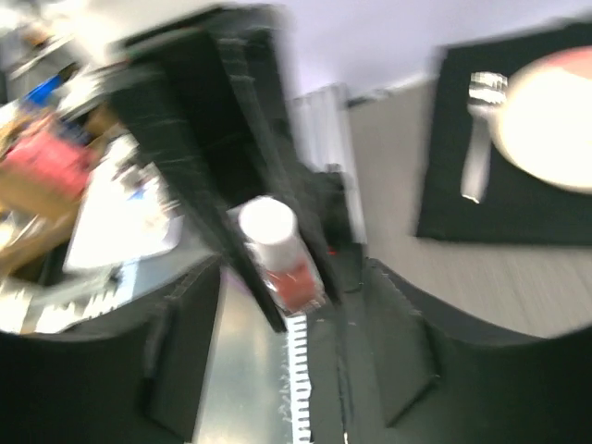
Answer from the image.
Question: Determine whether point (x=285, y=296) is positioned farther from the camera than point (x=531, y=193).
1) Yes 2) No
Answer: 2

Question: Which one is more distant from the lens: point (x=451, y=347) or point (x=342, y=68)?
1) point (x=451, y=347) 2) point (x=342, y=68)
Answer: 2

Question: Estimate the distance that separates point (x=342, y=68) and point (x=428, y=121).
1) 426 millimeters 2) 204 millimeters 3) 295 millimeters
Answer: 2

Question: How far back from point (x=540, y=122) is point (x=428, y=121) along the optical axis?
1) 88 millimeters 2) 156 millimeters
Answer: 1

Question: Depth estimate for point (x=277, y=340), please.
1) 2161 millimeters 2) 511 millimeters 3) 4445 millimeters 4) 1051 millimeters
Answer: 2

